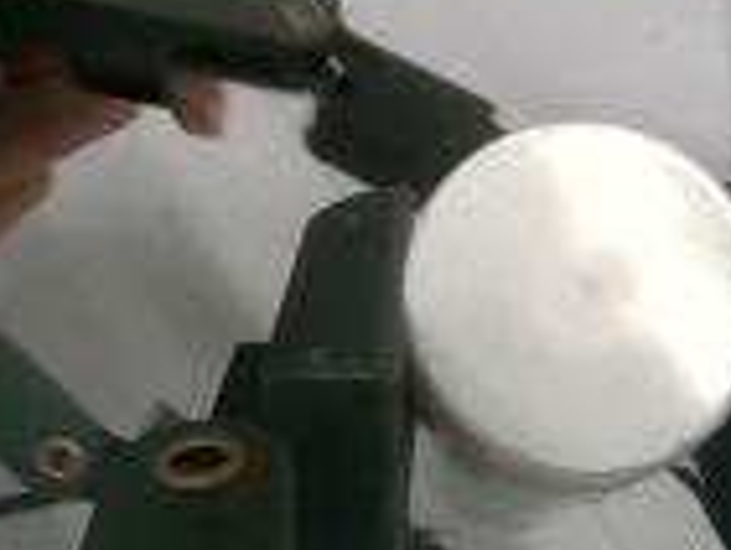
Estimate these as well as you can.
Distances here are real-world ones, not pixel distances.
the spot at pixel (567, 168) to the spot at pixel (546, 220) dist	0.2 inches
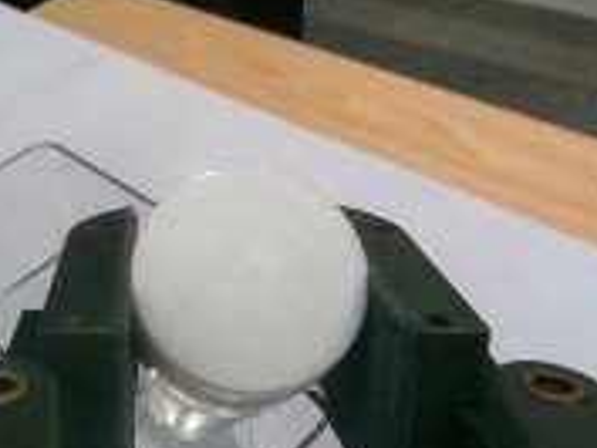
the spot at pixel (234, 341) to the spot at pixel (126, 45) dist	18.5 inches
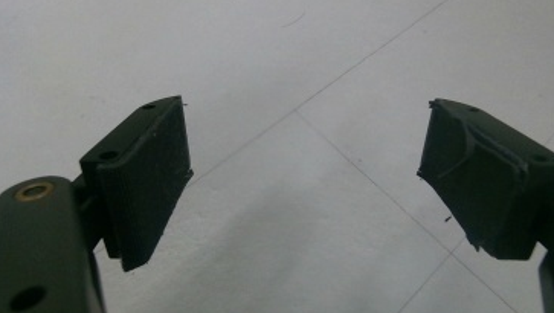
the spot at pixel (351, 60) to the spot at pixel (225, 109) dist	2.9 inches
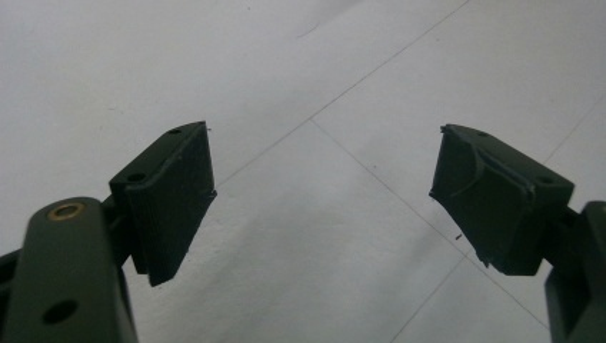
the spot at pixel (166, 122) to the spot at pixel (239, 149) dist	1.7 inches
